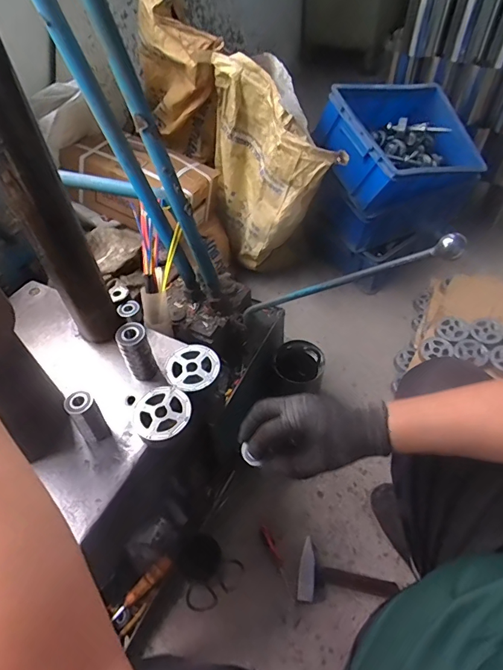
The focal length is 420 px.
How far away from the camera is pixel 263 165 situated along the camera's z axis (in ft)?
3.435

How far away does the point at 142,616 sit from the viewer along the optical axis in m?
0.814

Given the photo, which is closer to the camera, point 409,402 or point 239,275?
point 409,402

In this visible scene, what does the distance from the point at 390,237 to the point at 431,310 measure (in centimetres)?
24.8

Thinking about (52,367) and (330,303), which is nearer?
(52,367)

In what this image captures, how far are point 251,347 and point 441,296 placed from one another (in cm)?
66.3

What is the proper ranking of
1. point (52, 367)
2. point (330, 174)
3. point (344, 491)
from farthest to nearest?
point (330, 174) → point (344, 491) → point (52, 367)

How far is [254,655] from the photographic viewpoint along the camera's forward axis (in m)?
0.787

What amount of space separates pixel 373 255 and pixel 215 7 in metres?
1.264

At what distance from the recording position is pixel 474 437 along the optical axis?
17.92 inches

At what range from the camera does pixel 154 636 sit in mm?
800

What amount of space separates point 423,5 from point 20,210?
4.431 ft

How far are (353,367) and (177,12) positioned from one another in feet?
3.346

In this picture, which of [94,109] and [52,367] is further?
[52,367]

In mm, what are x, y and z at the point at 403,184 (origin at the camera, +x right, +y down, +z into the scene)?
(374, -373, 1036)

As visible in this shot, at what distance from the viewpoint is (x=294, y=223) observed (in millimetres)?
1112

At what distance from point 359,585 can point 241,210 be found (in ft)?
3.266

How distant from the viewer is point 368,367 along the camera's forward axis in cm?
118.4

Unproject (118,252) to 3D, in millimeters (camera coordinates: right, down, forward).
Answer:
(-273, -170, 863)

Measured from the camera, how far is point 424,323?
1196 mm

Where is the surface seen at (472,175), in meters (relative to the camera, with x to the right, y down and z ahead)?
(0.639, -0.461, 1.215)

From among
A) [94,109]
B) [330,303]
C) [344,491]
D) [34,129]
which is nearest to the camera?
[34,129]

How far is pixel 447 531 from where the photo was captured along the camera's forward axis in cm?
50.3
